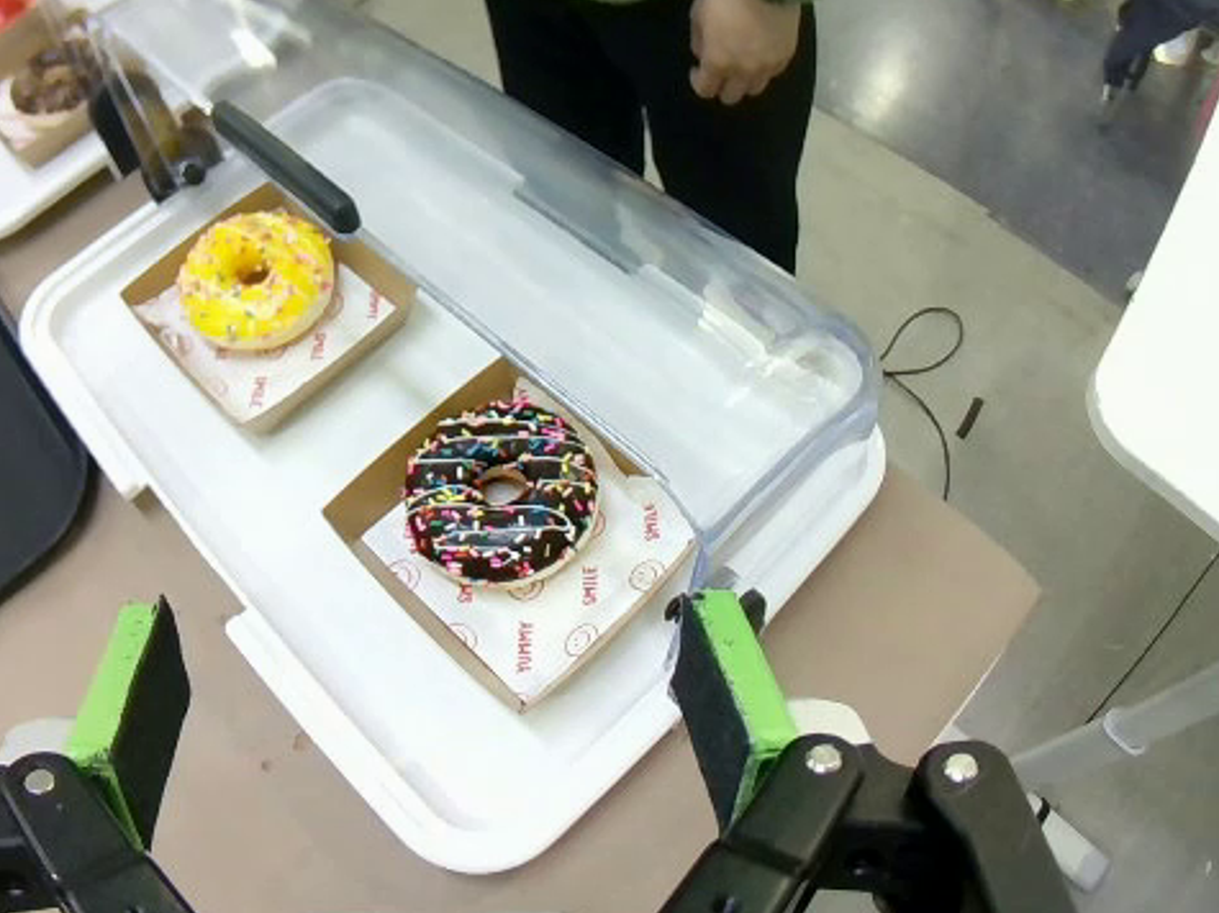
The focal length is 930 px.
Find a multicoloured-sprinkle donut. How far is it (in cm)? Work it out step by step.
Location: (519, 447)
Opposite edges: (406, 492), (596, 492)
Apparent size = 596 − 406 = 190 px
Physical size ≈ 8.8 cm
Depth = focal length × physical size ÷ apparent size = 930 × 8.8 ÷ 190 = 43.1 cm
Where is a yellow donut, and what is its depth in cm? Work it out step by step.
Location: (257, 278)
Opposite edges: (184, 299), (331, 262)
Apparent size = √((331 − 184)² + (299 − 262)²) = 152 px
Physical size ≈ 8.9 cm
Depth = focal length × physical size ÷ apparent size = 930 × 8.9 ÷ 152 = 54.5 cm
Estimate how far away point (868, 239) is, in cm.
158.5
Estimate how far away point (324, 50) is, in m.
0.42
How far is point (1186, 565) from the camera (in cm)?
114.2
